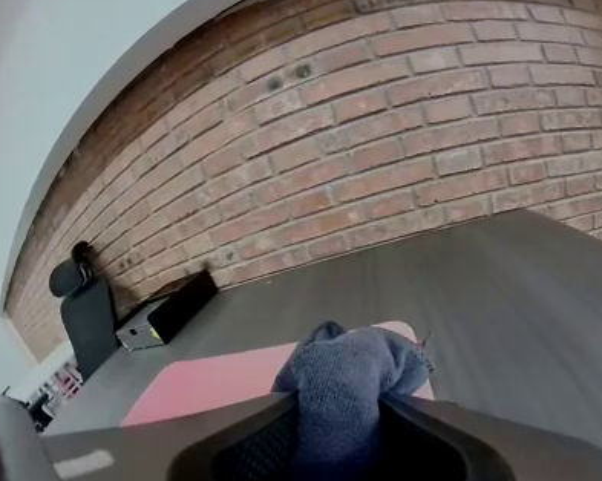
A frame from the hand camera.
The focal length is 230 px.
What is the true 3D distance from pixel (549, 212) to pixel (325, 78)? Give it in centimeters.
About 64.6 centimeters.
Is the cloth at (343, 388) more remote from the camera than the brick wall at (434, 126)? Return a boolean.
False
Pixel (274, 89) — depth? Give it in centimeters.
About 51.0 centimeters.
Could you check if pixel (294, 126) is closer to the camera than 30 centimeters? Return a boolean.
False
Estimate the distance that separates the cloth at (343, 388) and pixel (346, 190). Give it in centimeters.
About 49.7 centimeters.
